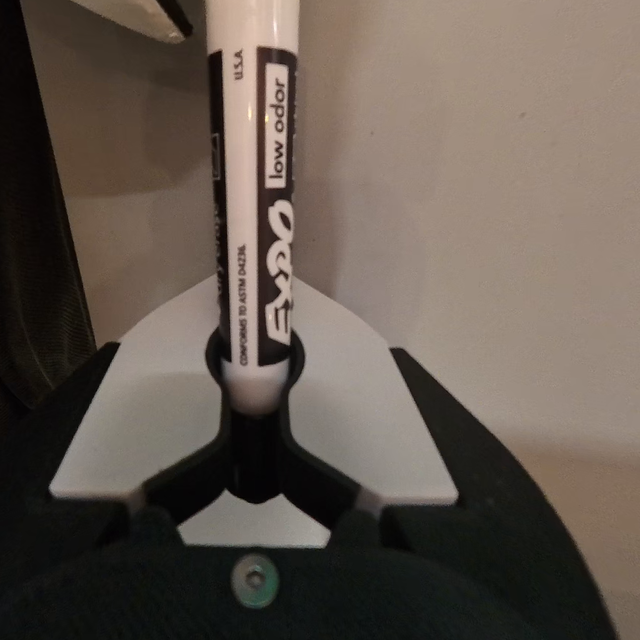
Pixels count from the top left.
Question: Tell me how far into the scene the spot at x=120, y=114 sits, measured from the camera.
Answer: 126mm

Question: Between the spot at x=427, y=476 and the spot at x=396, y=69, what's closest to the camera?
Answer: the spot at x=427, y=476

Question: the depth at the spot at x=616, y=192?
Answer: 135mm

